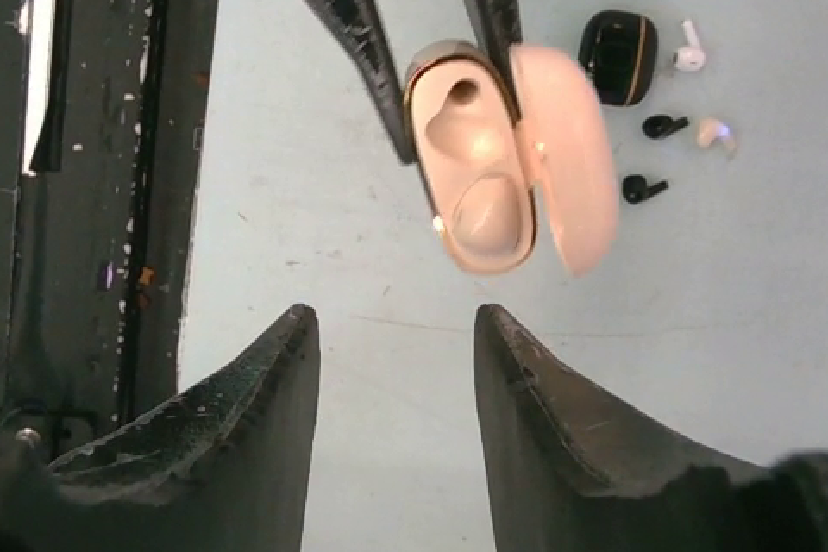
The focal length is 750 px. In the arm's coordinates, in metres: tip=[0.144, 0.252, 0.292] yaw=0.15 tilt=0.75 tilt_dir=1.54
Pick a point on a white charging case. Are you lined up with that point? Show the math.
White charging case: at (495, 149)
Spot straight below the gripper: (316, 183)
Error right in the image ≈ 0.025 m
Error up in the image ≈ 0.033 m
Image right, in the arm's axes = (cos(yaw), sin(yaw)) = (cos(0.15), sin(0.15)) = (0.989, 0.149)
Image up, in the arm's axes = (-sin(yaw), cos(yaw)) = (-0.149, 0.989)
Move = error right × image right + error up × image up = 0.025 × (0.989, 0.149) + 0.033 × (-0.149, 0.989) = (0.020, 0.036) m
Goal = tip + move = (0.144, 0.252) + (0.020, 0.036) = (0.164, 0.288) m
Length of the move = √(0.020² + 0.036²) = 0.041 m
Lined up (within 0.02 m)? 0.041 ≥ 0.02, so no
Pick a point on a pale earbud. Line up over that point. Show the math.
Pale earbud: at (689, 54)
Spot straight below the gripper: (316, 183)
Error right in the image ≈ 0.219 m
Error up in the image ≈ 0.073 m
Image right, in the arm's axes = (cos(yaw), sin(yaw)) = (cos(0.15), sin(0.15)) = (0.989, 0.149)
Image up, in the arm's axes = (-sin(yaw), cos(yaw)) = (-0.149, 0.989)
Move = error right × image right + error up × image up = 0.219 × (0.989, 0.149) + 0.073 × (-0.149, 0.989) = (0.206, 0.105) m
Goal = tip + move = (0.144, 0.252) + (0.206, 0.105) = (0.350, 0.357) m
Length of the move = √(0.206² + 0.105²) = 0.231 m
Lined up before moving (within 0.02 m)? 0.231 ≥ 0.02, so no
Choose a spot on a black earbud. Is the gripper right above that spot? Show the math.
Black earbud: at (637, 190)
Spot straight below the gripper: (316, 183)
Error right in the image ≈ 0.194 m
Error up in the image ≈ -0.008 m
Image right, in the arm's axes = (cos(yaw), sin(yaw)) = (cos(0.15), sin(0.15)) = (0.989, 0.149)
Image up, in the arm's axes = (-sin(yaw), cos(yaw)) = (-0.149, 0.989)
Move = error right × image right + error up × image up = 0.194 × (0.989, 0.149) + (-0.008) × (-0.149, 0.989) = (0.193, 0.021) m
Goal = tip + move = (0.144, 0.252) + (0.193, 0.021) = (0.337, 0.273) m
Length of the move = √(0.193² + 0.021²) = 0.194 m
Lined up (within 0.02 m)? 0.194 ≥ 0.02, so no
